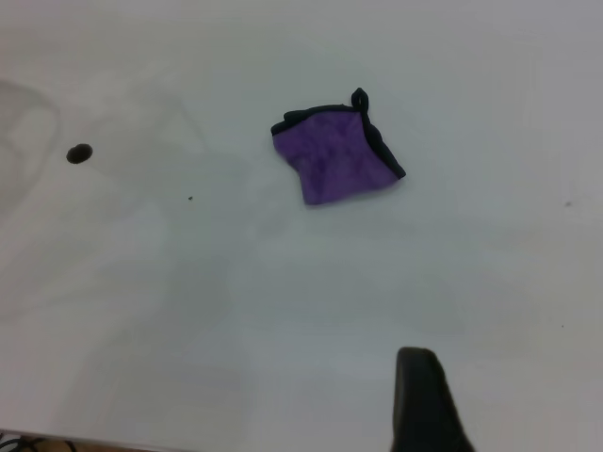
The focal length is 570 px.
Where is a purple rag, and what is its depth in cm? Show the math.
Position in the image: (336, 162)
Opposite edges: (295, 170), (377, 130)
Size in pixels = √((377 - 295)² + (170 - 130)²) = 91 px
True size ≈ 9.8 cm
Distance = focal length × true size / size in pixels = 570 × 9.8 / 91 = 61.4 cm
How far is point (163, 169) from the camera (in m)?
0.61
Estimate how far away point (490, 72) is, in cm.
65.2
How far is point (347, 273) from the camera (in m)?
0.53
